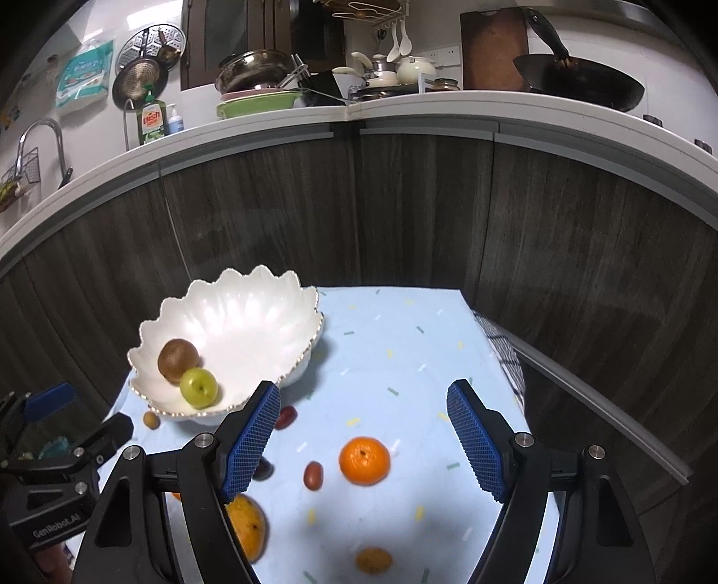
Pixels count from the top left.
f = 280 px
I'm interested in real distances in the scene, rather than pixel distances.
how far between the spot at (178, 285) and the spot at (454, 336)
Approx. 55.6 centimetres
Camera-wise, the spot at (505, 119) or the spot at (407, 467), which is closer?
The spot at (407, 467)
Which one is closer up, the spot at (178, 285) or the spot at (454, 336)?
The spot at (454, 336)
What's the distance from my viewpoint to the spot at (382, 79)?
Approx. 82.7 centimetres
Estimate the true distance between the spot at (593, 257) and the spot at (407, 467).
Approx. 33.8 centimetres
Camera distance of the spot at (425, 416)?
Approx. 27.8 centimetres
